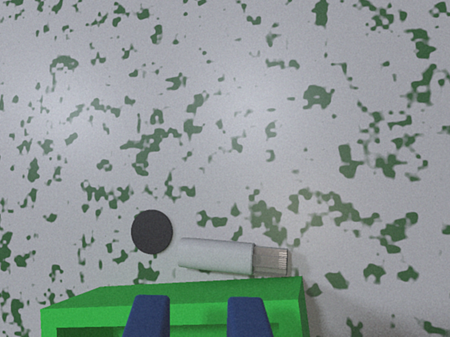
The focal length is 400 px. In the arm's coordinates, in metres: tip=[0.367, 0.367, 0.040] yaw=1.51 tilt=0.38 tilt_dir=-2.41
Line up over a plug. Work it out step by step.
Plug: at (231, 256)
Where the gripper would land: (249, 274)
Error right in the picture ≈ -0.007 m
Error up in the picture ≈ 0.010 m
Picture right, in the arm's axes = (cos(yaw), sin(yaw)) = (cos(1.51), sin(1.51)) = (0.061, 0.998)
Picture up, in the arm's axes = (-sin(yaw), cos(yaw)) = (-0.998, 0.061)
Move = error right · picture right + error up · picture up = -0.007 · (0.061, 0.998) + 0.010 · (-0.998, 0.061) = (-0.010, -0.006) m
New position = tip + move = (0.367, 0.367) + (-0.010, -0.006) = (0.357, 0.361) m
Distance to move = √((-0.010)² + (-0.006)²) = 0.012 m
Lined up already (within 0.02 m)? 0.012 < 0.02, so yes
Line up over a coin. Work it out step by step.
Coin: at (151, 232)
Where the gripper would land: (249, 274)
Error right in the picture ≈ -0.051 m
Error up in the picture ≈ 0.019 m
Picture right, in the arm's axes = (cos(yaw), sin(yaw)) = (cos(1.51), sin(1.51)) = (0.061, 0.998)
Picture up, in the arm's axes = (-sin(yaw), cos(yaw)) = (-0.998, 0.061)
Move = error right · picture right + error up · picture up = -0.051 · (0.061, 0.998) + 0.019 · (-0.998, 0.061) = (-0.022, -0.050) m
New position = tip + move = (0.367, 0.367) + (-0.022, -0.050) = (0.345, 0.317) m
Distance to move = √((-0.022)² + (-0.050)²) = 0.055 m
Lined up already (within 0.02 m)? 0.055 ≥ 0.02, so no
